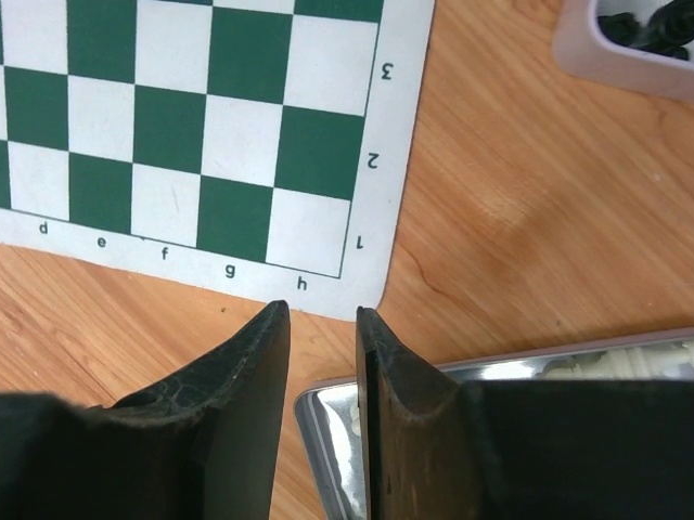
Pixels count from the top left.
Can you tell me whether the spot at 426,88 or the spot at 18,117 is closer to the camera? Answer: The spot at 426,88.
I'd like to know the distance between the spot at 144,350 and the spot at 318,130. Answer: Approx. 15.5 centimeters.
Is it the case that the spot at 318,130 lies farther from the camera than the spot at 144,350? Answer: No.
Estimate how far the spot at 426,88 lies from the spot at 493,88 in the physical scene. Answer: Approx. 2.7 centimeters.
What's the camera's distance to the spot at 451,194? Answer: Approx. 20.2 centimeters.
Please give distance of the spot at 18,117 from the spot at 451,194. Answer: Approx. 22.1 centimeters.
